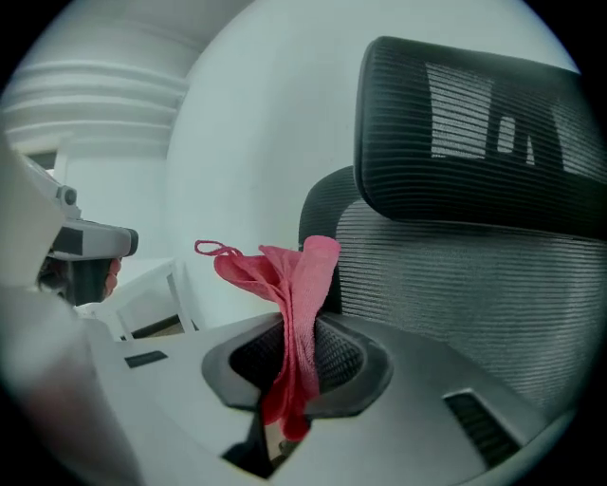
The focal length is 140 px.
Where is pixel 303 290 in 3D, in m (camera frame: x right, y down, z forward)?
(0.000, 0.034, 0.094)

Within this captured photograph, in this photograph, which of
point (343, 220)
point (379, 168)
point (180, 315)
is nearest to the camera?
point (379, 168)

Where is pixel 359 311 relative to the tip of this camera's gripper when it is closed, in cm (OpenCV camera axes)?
(6.9, 2.5, 3.4)

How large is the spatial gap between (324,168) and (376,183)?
0.552 feet

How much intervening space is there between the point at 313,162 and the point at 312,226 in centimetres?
13.3

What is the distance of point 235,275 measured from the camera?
0.121 metres

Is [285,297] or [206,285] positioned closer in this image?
[285,297]

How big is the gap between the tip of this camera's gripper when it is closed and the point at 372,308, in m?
0.086

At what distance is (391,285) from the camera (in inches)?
4.94

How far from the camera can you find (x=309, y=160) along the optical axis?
23.4 centimetres

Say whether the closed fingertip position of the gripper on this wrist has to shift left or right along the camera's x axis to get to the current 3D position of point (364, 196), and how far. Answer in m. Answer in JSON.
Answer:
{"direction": "right", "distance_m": 0.047}

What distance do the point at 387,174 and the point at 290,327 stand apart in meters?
0.111

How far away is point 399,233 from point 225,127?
0.555 meters

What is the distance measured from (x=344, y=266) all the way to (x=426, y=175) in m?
0.119

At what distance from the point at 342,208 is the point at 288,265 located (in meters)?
0.099

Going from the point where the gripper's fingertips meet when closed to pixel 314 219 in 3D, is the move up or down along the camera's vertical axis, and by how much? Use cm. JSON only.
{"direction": "up", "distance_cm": 7.8}

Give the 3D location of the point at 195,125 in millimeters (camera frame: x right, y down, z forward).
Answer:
(-539, -574, 500)

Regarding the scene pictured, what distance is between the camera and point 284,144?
25.8cm

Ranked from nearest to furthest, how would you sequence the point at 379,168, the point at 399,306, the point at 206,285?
the point at 379,168 < the point at 399,306 < the point at 206,285

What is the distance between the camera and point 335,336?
0.069m

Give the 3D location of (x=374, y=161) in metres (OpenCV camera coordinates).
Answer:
(0.039, -0.043, 0.069)

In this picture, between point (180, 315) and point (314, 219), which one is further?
point (180, 315)

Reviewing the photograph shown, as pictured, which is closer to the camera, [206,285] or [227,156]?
[227,156]

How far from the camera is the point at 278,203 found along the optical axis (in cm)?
28.0

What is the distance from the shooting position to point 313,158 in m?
0.229

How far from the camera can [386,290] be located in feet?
0.419

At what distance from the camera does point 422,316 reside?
10.2cm
